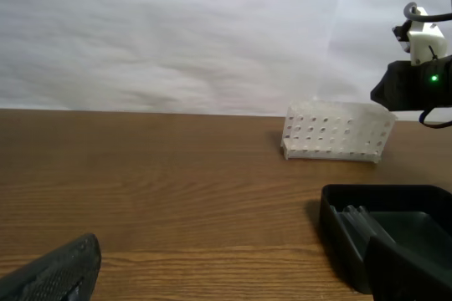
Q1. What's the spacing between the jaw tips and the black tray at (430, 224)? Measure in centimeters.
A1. approximately 39.0 centimeters

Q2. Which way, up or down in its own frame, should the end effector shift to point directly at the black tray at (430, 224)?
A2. down

